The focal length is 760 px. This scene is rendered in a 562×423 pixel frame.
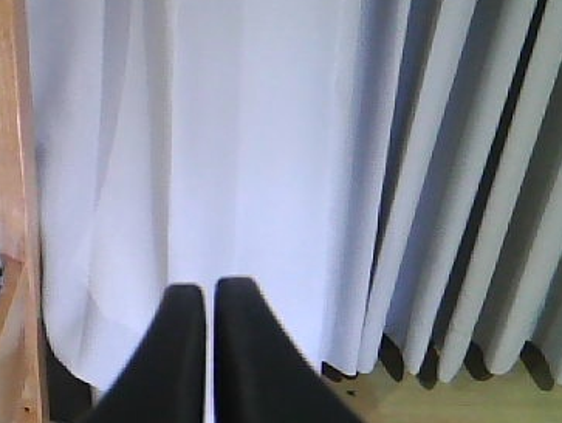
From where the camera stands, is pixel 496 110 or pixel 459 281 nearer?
pixel 496 110

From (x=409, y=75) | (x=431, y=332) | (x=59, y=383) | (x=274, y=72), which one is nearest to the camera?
(x=274, y=72)

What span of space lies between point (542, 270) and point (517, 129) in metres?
0.295

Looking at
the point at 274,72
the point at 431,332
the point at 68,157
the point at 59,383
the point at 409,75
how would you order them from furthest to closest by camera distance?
the point at 431,332 > the point at 59,383 > the point at 409,75 > the point at 68,157 > the point at 274,72

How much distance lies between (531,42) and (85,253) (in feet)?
2.272

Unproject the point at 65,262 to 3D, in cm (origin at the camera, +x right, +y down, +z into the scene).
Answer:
(-31.4, 7.6, 111.2)

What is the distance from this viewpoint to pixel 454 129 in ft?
3.880

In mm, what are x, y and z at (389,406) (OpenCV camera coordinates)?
(183, 334, 1394)

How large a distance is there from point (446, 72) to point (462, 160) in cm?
15.6

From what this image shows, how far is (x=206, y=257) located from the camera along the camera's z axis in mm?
1034

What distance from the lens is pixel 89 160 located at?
103.4cm

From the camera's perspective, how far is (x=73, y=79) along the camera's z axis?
38.34 inches

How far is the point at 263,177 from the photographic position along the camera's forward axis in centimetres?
101.6

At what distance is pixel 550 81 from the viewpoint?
110.5 centimetres

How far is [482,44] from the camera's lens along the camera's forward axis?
1.104 metres

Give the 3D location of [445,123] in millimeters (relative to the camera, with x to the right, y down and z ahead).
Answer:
(245, -134, 1181)

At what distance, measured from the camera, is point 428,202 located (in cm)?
125.1

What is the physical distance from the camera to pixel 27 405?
1.142m

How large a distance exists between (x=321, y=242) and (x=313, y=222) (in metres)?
0.032

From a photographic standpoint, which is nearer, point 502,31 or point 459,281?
point 502,31

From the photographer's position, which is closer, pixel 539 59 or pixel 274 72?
pixel 274 72

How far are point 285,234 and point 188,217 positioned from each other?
0.143 meters

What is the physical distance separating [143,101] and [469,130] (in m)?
0.494
